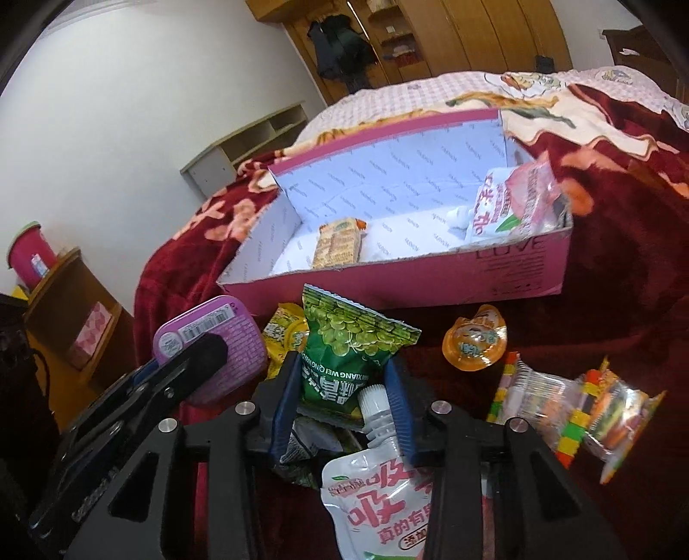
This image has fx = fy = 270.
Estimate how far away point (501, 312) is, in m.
0.149
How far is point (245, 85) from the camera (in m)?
1.712
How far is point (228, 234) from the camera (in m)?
0.416
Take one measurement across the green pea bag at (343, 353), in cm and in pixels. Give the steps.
True size ≈ 4.9 cm
Endpoints: (322, 407), (363, 306)
Apparent size = √((363 - 322)² + (407 - 306)²) = 109 px
